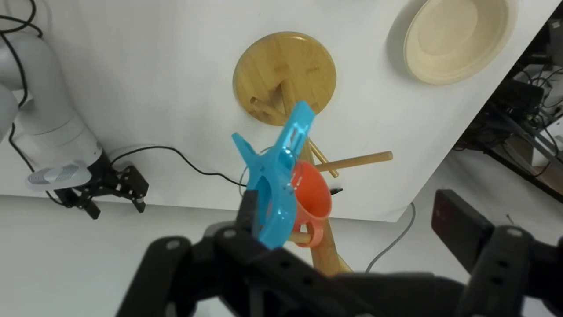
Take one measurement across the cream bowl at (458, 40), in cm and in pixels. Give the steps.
Real span ≈ 15.8 cm
Edges: (403, 42), (506, 42)
Span in pixels = 506 - 403 = 103 px
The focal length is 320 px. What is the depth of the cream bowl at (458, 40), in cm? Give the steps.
Depth = focal length · real span / span in pixels = 320 · 15.8 / 103 = 49.1 cm
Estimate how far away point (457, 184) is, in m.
1.105
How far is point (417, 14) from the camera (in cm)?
42.6
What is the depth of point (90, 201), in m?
0.605
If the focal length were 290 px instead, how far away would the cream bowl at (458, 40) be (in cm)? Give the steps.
Depth = focal length · real span / span in pixels = 290 · 15.8 / 103 = 44.5 cm
